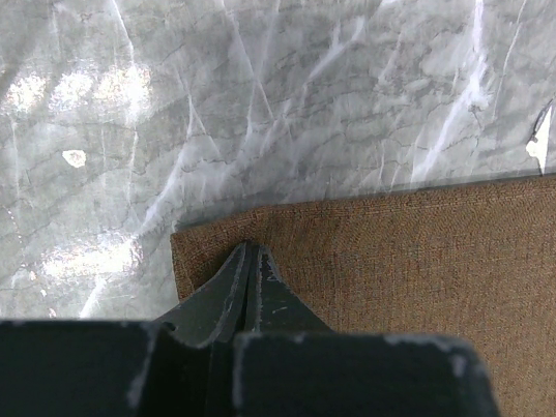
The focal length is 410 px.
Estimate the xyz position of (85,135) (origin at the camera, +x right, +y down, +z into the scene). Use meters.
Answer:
(-0.064, -0.024, 0.132)

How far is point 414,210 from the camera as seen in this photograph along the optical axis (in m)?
0.159

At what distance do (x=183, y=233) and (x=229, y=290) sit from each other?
49mm

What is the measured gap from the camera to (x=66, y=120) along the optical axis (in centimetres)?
12.9

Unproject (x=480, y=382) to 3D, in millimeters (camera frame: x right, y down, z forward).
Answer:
(16, 14, 32)

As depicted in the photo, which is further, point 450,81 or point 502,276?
point 502,276

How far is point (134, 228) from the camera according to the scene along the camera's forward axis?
0.143 meters

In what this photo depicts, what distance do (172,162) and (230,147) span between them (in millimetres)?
21

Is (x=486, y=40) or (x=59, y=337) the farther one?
(x=486, y=40)

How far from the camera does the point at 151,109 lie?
0.133 metres

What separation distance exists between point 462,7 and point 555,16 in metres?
0.039

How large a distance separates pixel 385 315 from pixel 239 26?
0.412 ft

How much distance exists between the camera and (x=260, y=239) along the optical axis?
0.149 metres

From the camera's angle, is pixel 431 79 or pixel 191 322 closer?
pixel 191 322

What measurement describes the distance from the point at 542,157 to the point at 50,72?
0.611ft

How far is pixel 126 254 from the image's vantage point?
0.478 ft

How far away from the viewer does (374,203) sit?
0.508ft

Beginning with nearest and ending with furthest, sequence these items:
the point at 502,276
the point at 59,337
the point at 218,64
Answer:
the point at 59,337, the point at 218,64, the point at 502,276

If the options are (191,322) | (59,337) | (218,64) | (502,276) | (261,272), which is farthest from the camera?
(502,276)

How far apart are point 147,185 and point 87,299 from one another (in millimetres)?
49

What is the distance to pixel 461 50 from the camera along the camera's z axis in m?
0.148

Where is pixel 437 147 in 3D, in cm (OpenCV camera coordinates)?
(6.1, -2.4, 15.7)

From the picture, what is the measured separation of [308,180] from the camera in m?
0.151
